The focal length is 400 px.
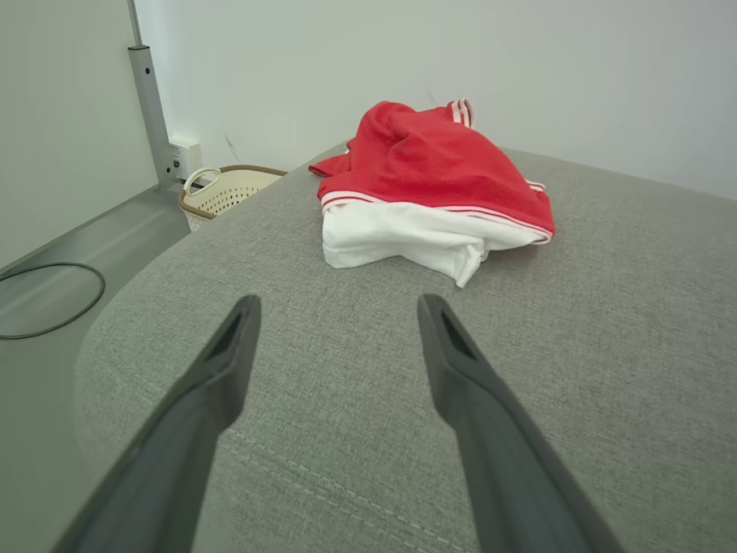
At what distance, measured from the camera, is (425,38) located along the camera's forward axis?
0.637 m

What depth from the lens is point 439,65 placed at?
65.0 centimetres

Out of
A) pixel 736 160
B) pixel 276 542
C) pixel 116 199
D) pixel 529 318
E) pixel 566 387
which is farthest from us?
pixel 116 199

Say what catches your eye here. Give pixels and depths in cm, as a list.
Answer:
- garment [427, 170]: 28.8 cm

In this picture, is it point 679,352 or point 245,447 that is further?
point 679,352

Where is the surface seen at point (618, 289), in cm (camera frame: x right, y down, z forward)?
(15.9, 0.9, 26.6)

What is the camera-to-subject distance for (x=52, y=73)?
61.4 cm

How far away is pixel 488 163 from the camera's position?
30.1 cm

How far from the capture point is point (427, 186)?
0.288 metres

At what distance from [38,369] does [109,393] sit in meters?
0.545

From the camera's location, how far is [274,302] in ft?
0.825

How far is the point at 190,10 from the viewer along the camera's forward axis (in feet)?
2.474

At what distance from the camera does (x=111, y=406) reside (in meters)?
0.219

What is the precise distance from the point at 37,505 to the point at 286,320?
1.512ft

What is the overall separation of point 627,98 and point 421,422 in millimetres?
609

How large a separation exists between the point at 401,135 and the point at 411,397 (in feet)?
0.634

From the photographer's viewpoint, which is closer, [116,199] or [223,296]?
[223,296]

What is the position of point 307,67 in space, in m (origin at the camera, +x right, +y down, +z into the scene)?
(-0.115, -0.395, 0.729)
